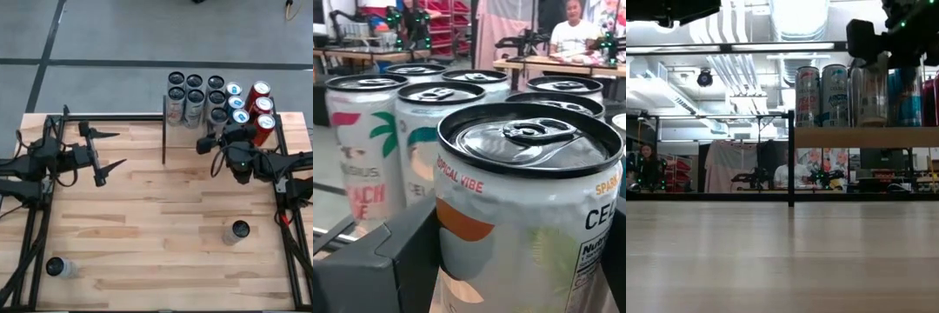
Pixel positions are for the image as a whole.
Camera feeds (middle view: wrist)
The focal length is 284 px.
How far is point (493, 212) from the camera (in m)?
0.07
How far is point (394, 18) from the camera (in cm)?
330.6
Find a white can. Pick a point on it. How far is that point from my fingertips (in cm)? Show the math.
Where the fingertips would meet: at (523, 202), depth ~ 10.9 cm
White can: at (523, 200), depth ~ 6.8 cm
Forward = object depth - fingertip depth = 6.8 - 10.9 = -4.1 cm
Right of the fingertips ~ -0.4 cm
Down from the fingertips ~ -0.7 cm
Distance = sqrt(forward**2 + right**2 + down**2) = sqrt((-4.1)**2 + (-0.4)**2 + (-0.7)**2) = 4.2 cm
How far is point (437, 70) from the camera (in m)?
0.26
